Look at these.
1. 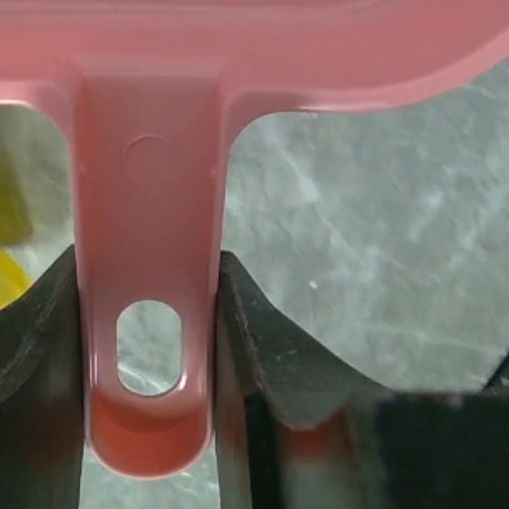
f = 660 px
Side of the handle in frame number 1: left.
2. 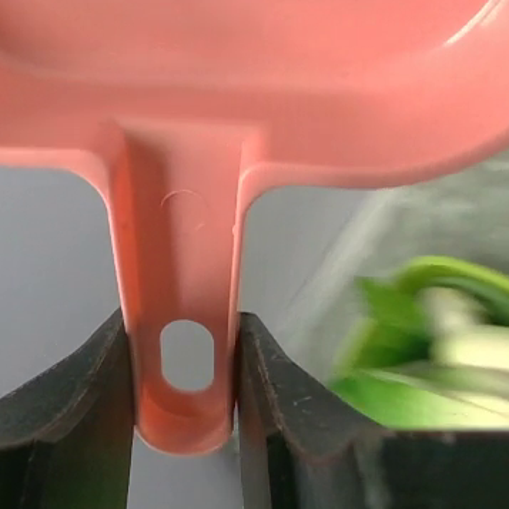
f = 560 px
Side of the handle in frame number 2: left.
